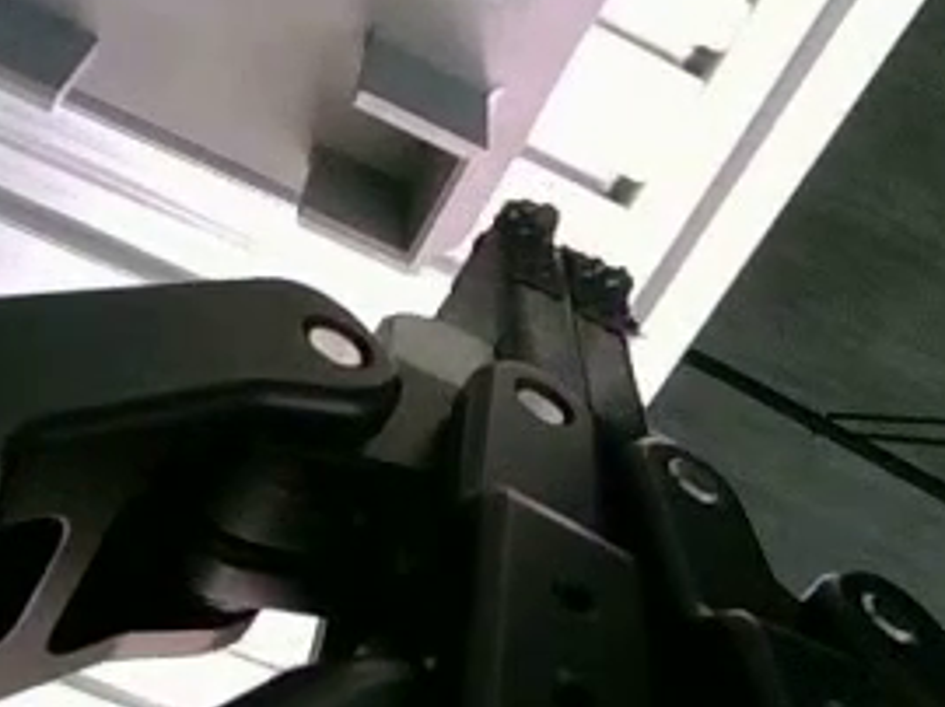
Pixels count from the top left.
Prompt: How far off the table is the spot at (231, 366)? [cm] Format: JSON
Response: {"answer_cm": 25.3}

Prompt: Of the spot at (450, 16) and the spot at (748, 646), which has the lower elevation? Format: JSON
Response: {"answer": "spot at (450, 16)"}

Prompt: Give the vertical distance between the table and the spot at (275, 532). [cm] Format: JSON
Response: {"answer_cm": 25.5}

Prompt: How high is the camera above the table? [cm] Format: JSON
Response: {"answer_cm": 34.1}

